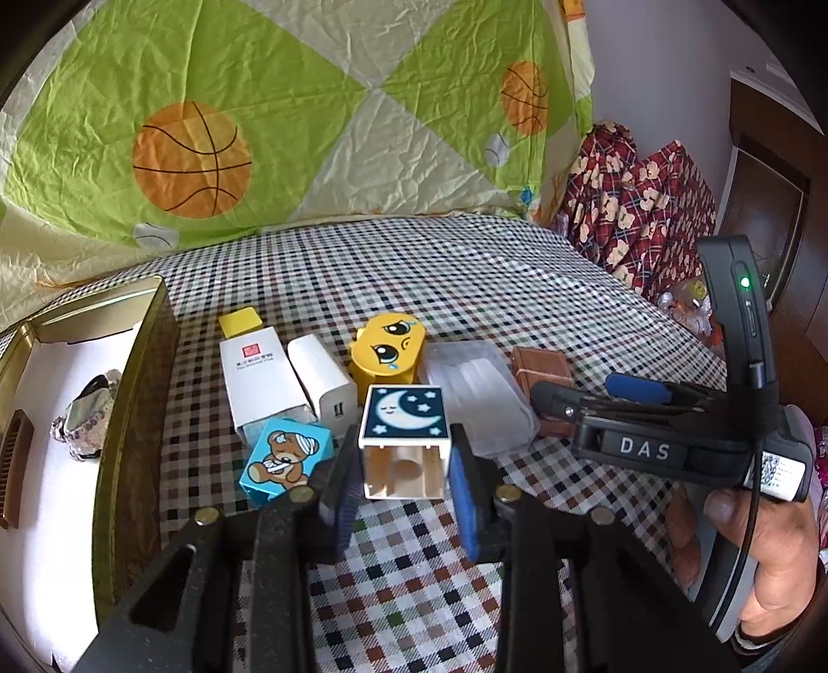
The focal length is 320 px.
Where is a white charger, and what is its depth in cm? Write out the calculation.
Pixel: (323, 383)
Edge pixels: (307, 394), (348, 373)
Size in the image = sqrt((348 - 307)**2 + (394 - 373)**2) = 46 px
Physical size ~ 2.3 cm
Distance from the camera = focal length * physical size / size in the image = 320 * 2.3 / 46 = 16.0 cm
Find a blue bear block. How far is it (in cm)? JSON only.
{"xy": [284, 461], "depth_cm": 12.1}
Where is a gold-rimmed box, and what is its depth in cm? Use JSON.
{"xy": [134, 414], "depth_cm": 11.6}
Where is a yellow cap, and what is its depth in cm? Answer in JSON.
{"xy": [240, 323], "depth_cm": 19.9}
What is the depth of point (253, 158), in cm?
29.8
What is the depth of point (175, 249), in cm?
33.1
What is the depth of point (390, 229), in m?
0.427
